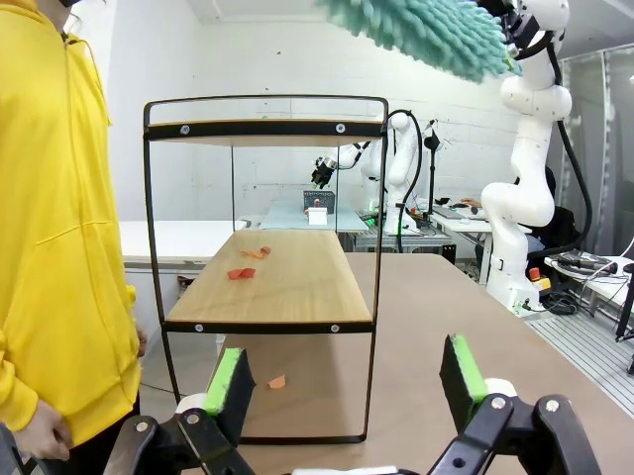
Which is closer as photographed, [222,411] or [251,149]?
[222,411]

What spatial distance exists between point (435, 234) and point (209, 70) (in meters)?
2.764

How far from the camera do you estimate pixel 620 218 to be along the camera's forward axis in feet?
7.703

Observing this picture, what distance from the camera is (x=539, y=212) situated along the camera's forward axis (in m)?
0.843

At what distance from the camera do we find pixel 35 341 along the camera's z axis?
0.974 feet

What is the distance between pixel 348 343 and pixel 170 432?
1.687 feet

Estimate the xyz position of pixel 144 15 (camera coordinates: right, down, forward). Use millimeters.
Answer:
(-1158, -1546, 1723)

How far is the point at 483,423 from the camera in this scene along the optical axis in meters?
0.085

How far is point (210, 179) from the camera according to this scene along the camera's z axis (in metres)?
3.472

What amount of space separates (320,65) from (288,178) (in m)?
1.228

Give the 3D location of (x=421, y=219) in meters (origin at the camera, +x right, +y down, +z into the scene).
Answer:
(0.677, -0.257, 2.427)

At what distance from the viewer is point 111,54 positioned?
1.462 m

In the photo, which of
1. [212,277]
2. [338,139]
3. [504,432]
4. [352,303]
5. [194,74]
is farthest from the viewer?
[194,74]

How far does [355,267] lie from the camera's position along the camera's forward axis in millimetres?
1003

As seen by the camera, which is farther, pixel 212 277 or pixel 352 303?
pixel 212 277

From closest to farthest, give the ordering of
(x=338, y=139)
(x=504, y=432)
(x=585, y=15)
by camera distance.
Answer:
(x=504, y=432)
(x=338, y=139)
(x=585, y=15)

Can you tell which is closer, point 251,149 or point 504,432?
point 504,432

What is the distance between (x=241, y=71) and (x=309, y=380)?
3.519 metres

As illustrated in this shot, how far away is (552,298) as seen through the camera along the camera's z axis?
107.6 centimetres

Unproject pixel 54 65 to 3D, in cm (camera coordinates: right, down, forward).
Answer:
(-32.3, -22.8, 29.7)

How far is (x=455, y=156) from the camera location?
12.016ft

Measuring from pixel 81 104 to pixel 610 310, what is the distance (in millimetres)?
1437

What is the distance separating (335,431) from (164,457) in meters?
0.341
